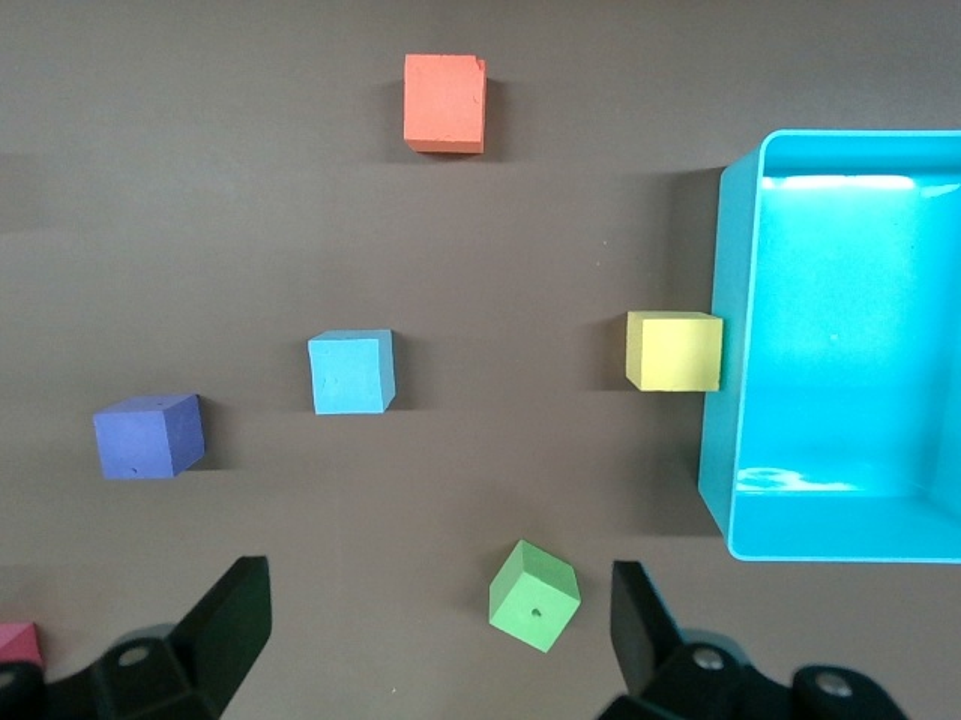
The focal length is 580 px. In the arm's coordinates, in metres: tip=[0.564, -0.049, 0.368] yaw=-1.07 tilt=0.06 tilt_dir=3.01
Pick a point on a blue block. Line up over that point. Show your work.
Blue block: at (152, 434)
Spot straight below the gripper: (482, 361)
Error right in the image ~ -0.280 m
Error up in the image ~ -0.052 m
Image right, in the arm's axes = (cos(yaw), sin(yaw)) = (cos(-1.07), sin(-1.07)) = (0.480, -0.877)
Image up, in the arm's axes = (-sin(yaw), cos(yaw)) = (0.877, 0.480)
Move = error right * image right + error up * image up = -0.280 * (0.480, -0.877) + (-0.052) * (0.877, 0.480) = (-0.180, 0.221) m
New position = tip + move = (0.564, -0.049) + (-0.180, 0.221) = (0.384, 0.172) m
Length of the move = sqrt((-0.180)**2 + 0.221**2) = 0.285 m
Lined up before moving (within 0.02 m)? 0.285 >= 0.02, so no
